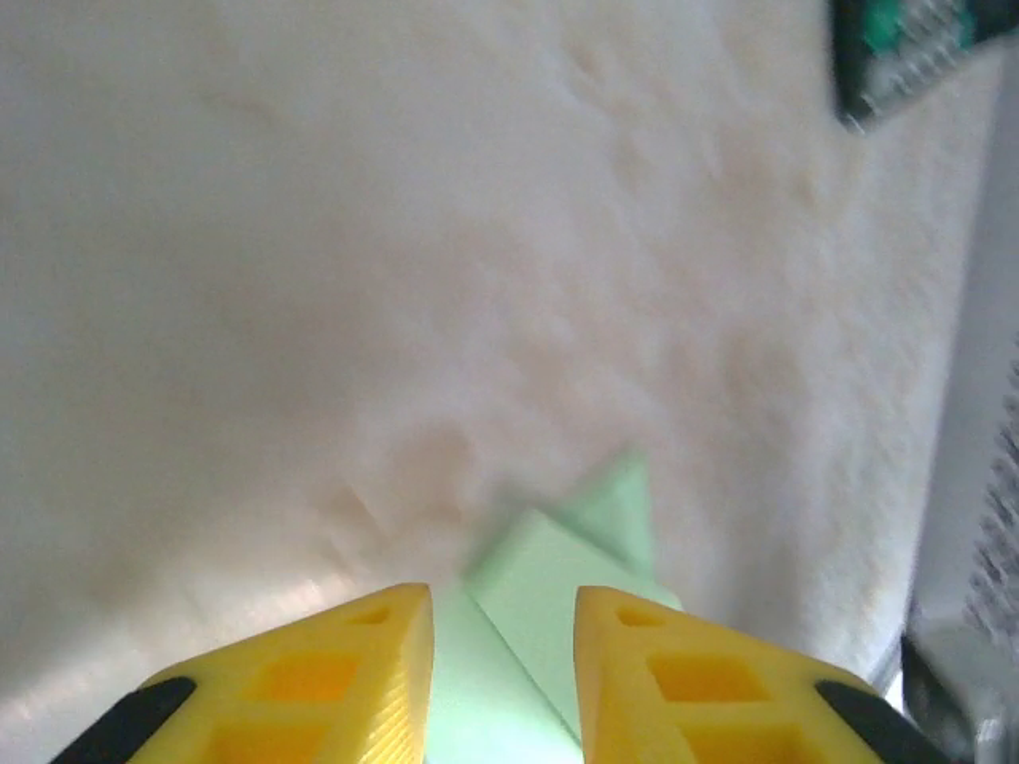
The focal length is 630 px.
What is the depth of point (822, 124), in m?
0.259
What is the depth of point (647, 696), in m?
0.062
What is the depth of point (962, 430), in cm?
59.9
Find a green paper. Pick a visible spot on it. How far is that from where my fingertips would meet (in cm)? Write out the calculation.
Where the fingertips would meet: pixel (504, 615), depth ≈ 9.4 cm
Green paper: pixel (526, 584), depth ≈ 15.7 cm
Ahead = object depth − fingertip depth = 15.7 − 9.4 = 6.3 cm
Right of the fingertips ≈ 0.6 cm
Down from the fingertips ≈ 1.5 cm
Total distance = √(ahead² + right² + down²) = √(6.3² + 0.6² + 1.5²) = 6.5 cm
